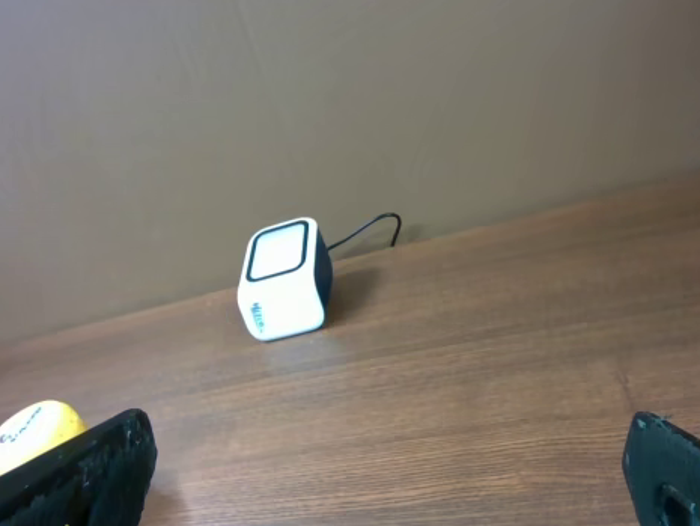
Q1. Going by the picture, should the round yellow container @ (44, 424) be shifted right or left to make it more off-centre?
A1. left

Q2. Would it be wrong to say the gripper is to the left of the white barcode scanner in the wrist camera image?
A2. yes

